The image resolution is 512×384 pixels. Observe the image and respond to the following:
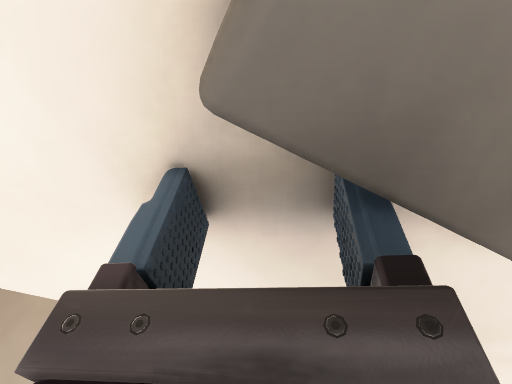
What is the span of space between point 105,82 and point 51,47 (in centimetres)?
1.7

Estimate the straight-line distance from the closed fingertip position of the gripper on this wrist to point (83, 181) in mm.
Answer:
87

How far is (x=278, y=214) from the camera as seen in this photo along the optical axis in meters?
0.147

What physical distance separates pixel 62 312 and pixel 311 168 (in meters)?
0.097

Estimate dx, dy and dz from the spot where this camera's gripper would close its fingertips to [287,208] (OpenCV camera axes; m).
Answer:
(0.012, 0.008, 0.011)

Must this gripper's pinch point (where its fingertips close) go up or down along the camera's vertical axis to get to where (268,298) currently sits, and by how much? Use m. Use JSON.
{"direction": "down", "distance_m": 0.023}

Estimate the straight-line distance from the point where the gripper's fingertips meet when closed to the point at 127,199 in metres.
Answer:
0.071

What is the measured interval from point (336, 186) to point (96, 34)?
9.7 cm

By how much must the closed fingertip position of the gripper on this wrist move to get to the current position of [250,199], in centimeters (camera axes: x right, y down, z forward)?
(-0.7, 0.3, 0.8)

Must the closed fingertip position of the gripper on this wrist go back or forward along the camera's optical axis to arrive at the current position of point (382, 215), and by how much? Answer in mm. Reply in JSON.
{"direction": "back", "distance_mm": 46}

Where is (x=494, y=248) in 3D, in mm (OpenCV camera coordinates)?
(82, 19, 97)

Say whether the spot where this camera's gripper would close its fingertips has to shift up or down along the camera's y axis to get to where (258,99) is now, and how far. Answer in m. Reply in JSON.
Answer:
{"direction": "up", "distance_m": 0.020}

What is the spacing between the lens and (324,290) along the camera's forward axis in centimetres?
6.4

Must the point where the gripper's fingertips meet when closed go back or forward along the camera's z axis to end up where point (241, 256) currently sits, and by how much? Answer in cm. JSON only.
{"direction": "forward", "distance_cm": 5.2}

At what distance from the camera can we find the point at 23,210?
0.157 metres

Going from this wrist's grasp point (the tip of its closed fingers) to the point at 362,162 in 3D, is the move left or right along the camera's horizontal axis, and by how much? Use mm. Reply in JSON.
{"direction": "right", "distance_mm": 23}

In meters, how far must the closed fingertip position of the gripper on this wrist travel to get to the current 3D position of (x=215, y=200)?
0.026

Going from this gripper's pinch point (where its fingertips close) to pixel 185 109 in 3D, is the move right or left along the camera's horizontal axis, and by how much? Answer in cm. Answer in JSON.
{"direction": "left", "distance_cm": 3.0}

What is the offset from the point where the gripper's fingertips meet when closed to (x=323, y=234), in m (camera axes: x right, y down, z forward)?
(0.034, 0.023, 0.027)

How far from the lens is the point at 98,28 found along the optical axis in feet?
0.273
